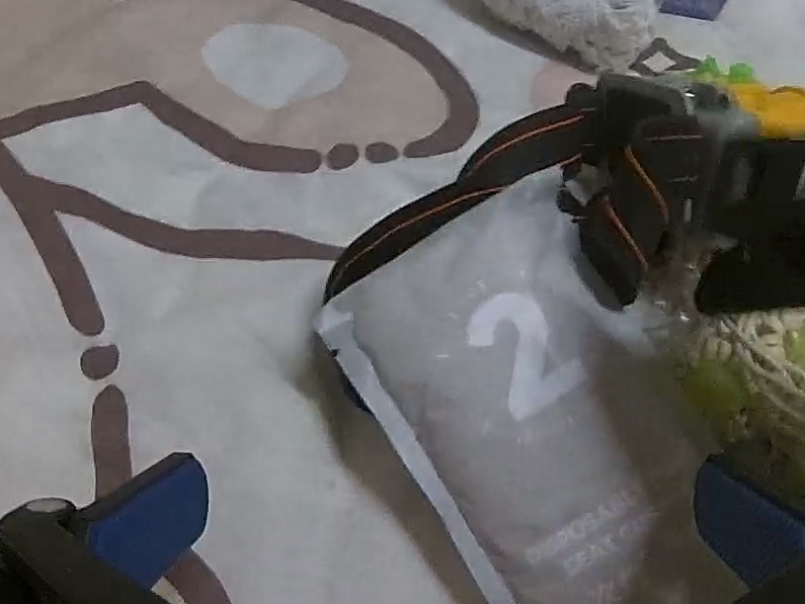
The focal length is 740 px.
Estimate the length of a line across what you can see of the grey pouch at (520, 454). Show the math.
True size ≈ 6.8 cm
Endpoints: (436, 506), (665, 366)
Apparent size = √((665 − 436)² + (506 − 366)²) = 268 px
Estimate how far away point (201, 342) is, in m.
0.218
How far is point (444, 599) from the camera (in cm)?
18.3
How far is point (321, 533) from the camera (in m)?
0.192
